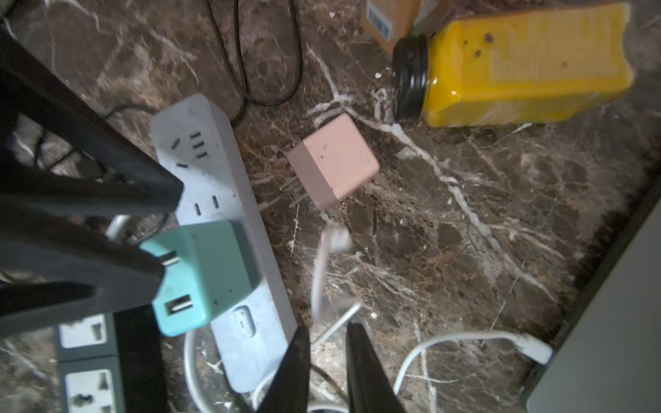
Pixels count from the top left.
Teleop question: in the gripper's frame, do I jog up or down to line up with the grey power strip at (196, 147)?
In the gripper's own frame, the vertical direction toward the grey power strip at (196, 147) is up.
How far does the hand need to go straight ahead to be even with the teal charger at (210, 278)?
1.2 centimetres ahead.
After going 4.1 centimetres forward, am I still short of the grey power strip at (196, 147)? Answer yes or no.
yes
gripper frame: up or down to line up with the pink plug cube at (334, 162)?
For pointing at the pink plug cube at (334, 162), the required vertical shift in the gripper's frame is up.
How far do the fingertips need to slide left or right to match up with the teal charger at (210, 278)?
Best guess: 5.2 centimetres left.
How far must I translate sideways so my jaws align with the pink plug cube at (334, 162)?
For the pink plug cube at (334, 162): 0.2 centimetres right.
